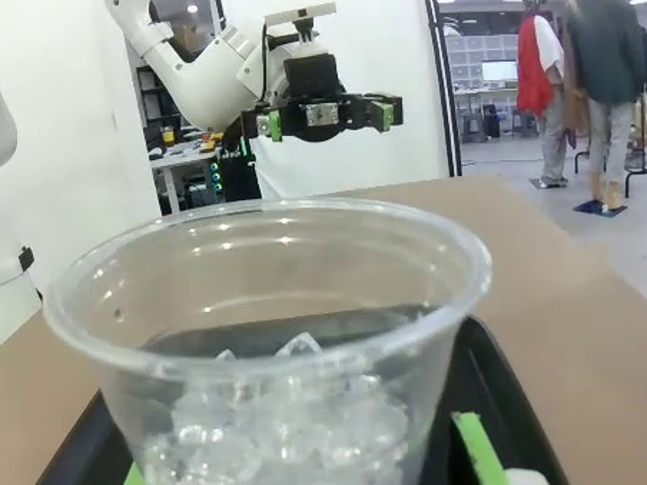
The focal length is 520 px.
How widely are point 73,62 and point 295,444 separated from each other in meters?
1.727

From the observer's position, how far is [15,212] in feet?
5.298

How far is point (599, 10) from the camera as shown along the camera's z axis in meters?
2.898

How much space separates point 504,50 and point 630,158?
1.948 m

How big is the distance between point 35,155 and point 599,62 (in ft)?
11.325

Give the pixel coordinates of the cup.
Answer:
[271,366]

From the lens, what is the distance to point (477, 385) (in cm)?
29.3

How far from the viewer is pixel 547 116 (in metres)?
4.037

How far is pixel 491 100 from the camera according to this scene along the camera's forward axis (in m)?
5.635

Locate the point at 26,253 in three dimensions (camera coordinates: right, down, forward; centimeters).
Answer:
(-44.0, 1.3, 66.5)

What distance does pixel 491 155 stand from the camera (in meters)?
5.719

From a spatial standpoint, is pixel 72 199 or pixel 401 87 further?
pixel 401 87

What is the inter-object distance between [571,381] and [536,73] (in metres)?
4.265

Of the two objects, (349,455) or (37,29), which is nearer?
(349,455)

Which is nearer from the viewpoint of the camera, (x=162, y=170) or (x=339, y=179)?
(x=339, y=179)

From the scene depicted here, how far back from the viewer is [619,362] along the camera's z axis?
0.288 metres

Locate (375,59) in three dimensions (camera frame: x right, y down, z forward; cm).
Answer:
(23.8, -79.8, 212.0)

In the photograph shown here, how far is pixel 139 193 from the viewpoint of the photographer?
1.683 meters
